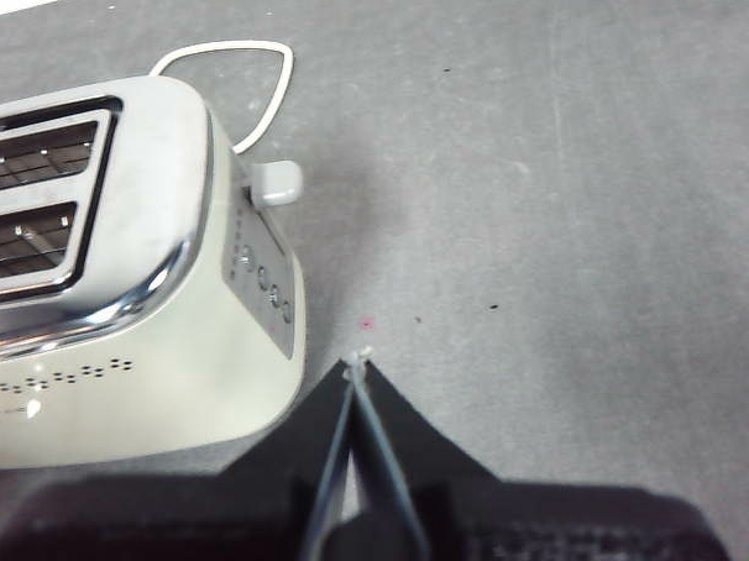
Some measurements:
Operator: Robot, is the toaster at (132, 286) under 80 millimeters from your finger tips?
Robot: no
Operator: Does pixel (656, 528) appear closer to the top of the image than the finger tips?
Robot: no
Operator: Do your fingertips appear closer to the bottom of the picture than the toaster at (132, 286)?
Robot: yes
